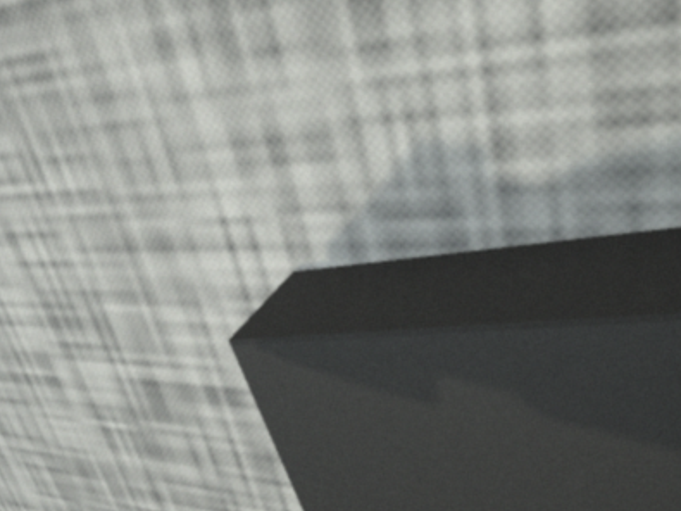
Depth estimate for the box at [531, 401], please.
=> around 10.4 cm
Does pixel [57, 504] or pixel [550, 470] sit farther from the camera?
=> pixel [57, 504]
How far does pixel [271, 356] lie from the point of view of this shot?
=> around 12.3 cm
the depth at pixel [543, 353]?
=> around 9.9 cm
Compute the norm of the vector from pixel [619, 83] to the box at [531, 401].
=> around 5.3 cm
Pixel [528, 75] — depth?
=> around 10.8 cm
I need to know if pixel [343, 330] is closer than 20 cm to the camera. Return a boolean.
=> true
